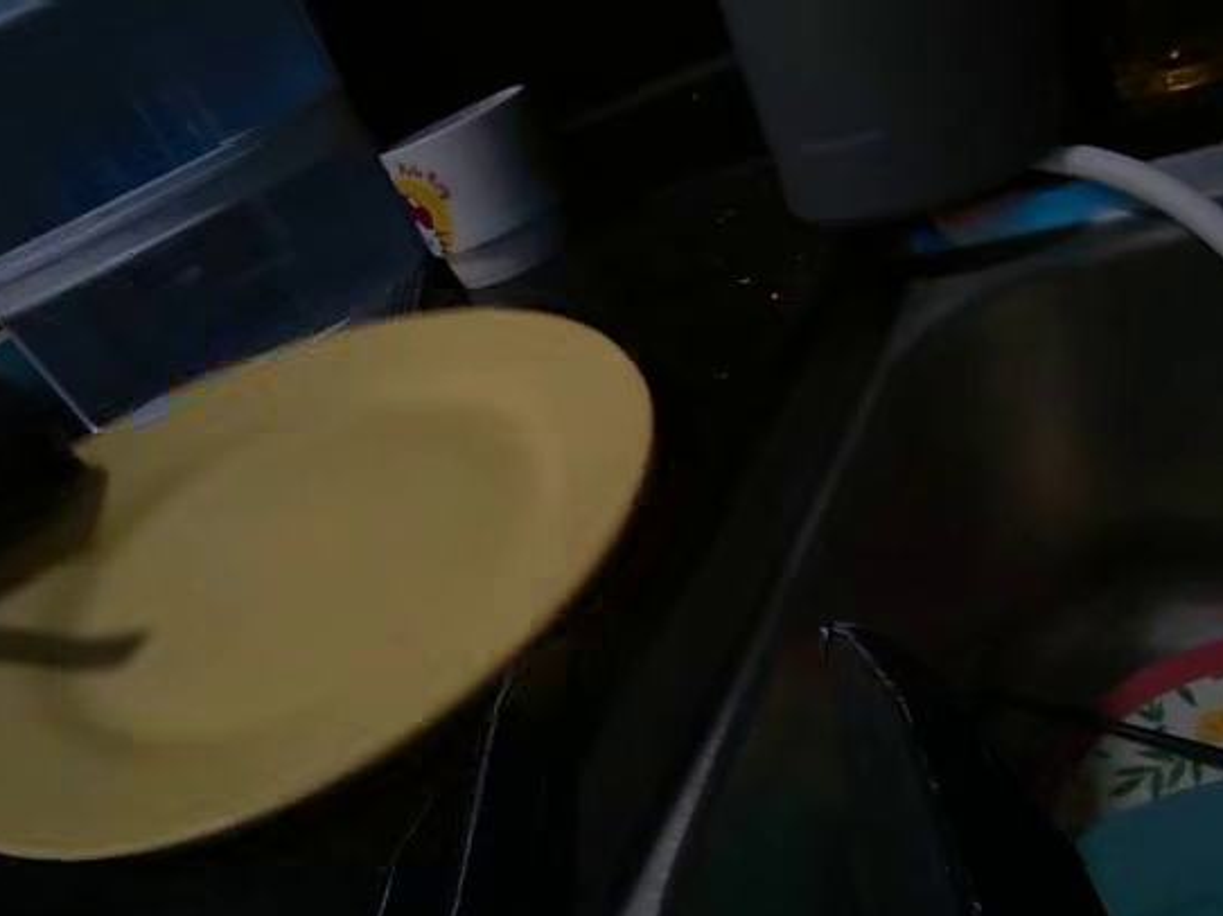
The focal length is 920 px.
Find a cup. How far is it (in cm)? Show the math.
Pixel: (481, 192)
Endpoints: (417, 229), (542, 166)
Apparent span = √((542 - 417)² + (229 - 166)²) = 140 px
Actual span ≈ 7.3 cm
Distance = focal length × actual span / apparent span = 920 × 7.3 / 140 = 48.0 cm
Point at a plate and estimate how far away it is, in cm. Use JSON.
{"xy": [445, 517], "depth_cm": 24.0}
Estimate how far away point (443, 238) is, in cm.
47.3
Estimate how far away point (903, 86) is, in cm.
31.5
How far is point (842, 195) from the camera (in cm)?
34.7
